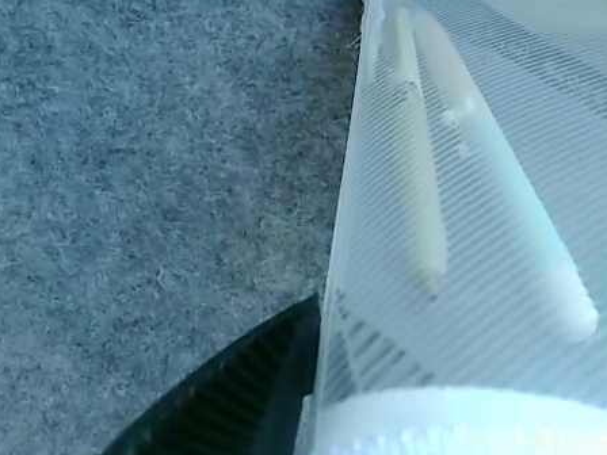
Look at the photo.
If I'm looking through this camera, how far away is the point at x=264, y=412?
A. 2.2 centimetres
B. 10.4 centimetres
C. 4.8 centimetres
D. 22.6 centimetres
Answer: B
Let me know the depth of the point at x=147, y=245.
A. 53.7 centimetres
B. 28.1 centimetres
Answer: B
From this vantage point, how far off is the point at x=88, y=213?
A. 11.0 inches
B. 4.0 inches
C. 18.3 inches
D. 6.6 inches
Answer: A
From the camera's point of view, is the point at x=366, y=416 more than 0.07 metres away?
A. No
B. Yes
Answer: B
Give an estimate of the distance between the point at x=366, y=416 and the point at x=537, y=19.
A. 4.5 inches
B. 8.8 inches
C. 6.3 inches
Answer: B
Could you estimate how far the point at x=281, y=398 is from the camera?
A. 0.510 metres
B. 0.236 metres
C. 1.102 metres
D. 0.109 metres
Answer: D
